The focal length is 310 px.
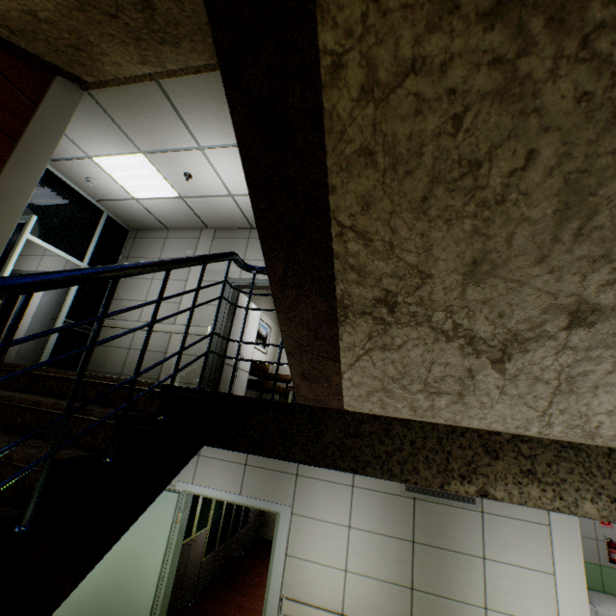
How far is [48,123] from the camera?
11.0 ft

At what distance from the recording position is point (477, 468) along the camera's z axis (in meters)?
1.45

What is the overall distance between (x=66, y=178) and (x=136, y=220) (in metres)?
1.32

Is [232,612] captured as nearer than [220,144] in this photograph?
No

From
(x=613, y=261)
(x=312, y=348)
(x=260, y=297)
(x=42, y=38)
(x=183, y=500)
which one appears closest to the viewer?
(x=613, y=261)

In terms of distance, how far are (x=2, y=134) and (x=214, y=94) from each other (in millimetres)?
2124

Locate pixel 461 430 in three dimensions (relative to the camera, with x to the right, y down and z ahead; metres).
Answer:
(0.76, 0.61, 1.52)

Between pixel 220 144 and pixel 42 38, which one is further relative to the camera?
pixel 220 144

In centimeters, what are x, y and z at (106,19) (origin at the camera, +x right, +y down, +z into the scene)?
(-166, -238, 254)

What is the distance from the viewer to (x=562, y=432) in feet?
3.96

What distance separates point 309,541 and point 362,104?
5.03 m

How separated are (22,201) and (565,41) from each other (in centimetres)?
432

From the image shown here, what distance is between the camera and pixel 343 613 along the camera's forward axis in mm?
3842

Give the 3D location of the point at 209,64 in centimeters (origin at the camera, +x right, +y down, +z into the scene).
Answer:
(-102, -252, 320)

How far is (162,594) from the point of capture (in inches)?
171

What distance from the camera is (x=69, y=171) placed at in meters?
5.30

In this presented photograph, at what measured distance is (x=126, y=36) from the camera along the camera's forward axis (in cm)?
275

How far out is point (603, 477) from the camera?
1.34 metres

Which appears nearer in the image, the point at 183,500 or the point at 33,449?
the point at 33,449

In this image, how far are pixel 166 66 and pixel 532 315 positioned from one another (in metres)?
4.07

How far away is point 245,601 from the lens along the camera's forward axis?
5.77 meters

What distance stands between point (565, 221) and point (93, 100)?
5.18m

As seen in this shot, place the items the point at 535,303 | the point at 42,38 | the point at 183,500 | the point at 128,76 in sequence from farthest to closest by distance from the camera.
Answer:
the point at 183,500, the point at 128,76, the point at 42,38, the point at 535,303
